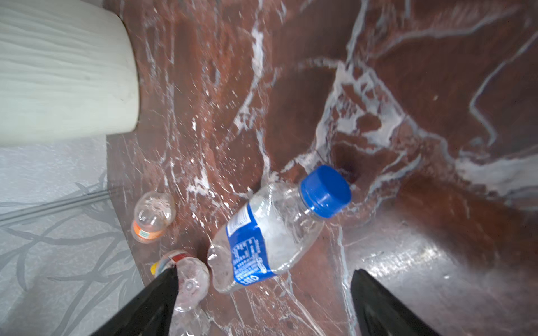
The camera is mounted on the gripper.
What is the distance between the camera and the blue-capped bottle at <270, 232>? 15.5 centimeters.
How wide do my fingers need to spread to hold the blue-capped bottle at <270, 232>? 6.1 centimeters.
